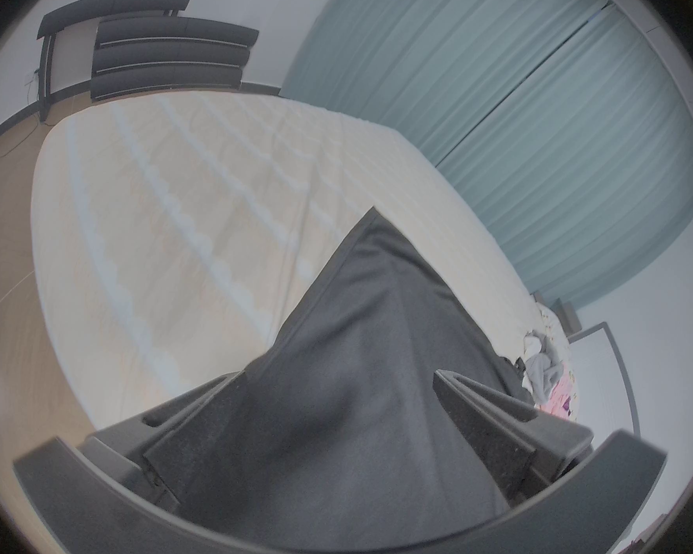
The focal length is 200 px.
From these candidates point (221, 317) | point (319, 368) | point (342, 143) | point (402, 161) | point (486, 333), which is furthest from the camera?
point (402, 161)

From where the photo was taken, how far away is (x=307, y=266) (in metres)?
0.205

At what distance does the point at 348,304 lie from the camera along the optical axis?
209 millimetres

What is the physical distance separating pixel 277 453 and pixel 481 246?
89.3 centimetres

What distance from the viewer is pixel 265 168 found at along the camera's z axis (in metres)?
0.244

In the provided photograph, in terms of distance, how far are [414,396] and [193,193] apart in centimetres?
31.3

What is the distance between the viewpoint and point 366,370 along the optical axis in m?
0.182

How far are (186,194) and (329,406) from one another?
237 mm

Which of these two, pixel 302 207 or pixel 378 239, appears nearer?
pixel 302 207

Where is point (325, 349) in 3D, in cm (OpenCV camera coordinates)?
(-1.8, 6.3, 17.0)

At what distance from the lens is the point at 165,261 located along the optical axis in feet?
0.413

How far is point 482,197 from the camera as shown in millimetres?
1246

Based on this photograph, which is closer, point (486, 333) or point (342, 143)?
point (486, 333)

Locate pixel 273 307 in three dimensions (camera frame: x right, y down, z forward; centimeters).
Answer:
(-6.2, 2.6, 16.5)

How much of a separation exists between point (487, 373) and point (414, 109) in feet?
5.467

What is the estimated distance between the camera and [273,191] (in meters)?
0.229

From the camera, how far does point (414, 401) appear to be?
192 millimetres

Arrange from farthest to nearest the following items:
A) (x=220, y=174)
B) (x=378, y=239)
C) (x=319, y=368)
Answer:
(x=378, y=239), (x=220, y=174), (x=319, y=368)

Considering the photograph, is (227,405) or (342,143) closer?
(227,405)

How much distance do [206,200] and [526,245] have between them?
1835 mm

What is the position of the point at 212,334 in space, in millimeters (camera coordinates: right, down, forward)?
(-97, 42, 128)

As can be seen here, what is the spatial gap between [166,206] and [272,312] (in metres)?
0.144

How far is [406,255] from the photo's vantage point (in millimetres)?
313
